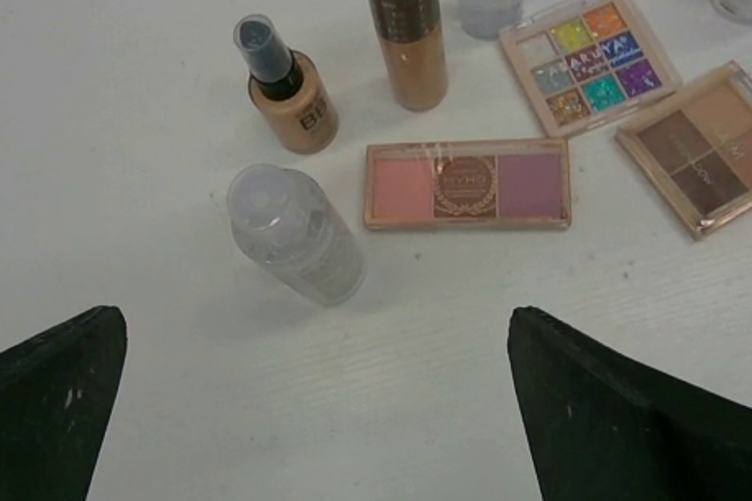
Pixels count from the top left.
Question: If the photo is flipped horizontally, on which side of the pink palette at (483, 183) would the small amber bottle at (286, 89) appear: right or left?
Answer: Right

Question: From the camera's view, the small amber bottle at (286, 89) is on which side of the multicoloured palette at (588, 59): right or left?
Answer: Left

Question: In image coordinates where y increases downward, which object has the bigger y value: the multicoloured palette at (588, 59) or the pink palette at (483, 183)?
Answer: The pink palette

